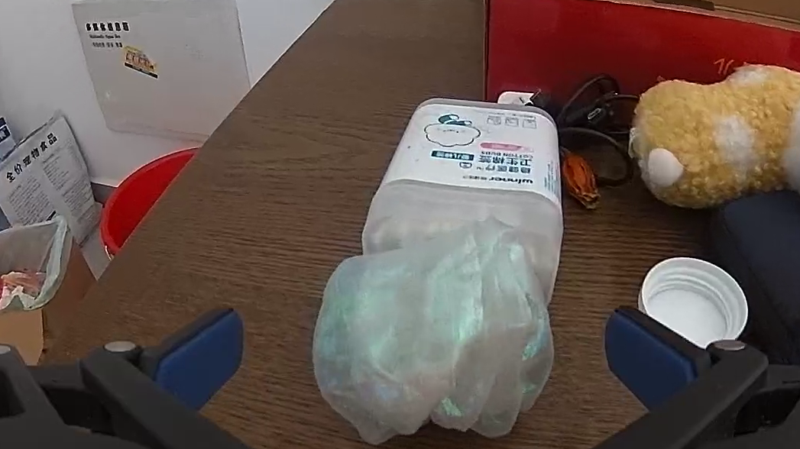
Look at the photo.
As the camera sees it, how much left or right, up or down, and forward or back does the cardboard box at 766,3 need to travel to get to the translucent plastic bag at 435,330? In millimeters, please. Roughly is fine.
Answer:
left: 311 millimeters, down: 192 millimeters, back: 307 millimeters
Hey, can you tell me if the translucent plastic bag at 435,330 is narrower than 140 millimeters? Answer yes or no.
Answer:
yes
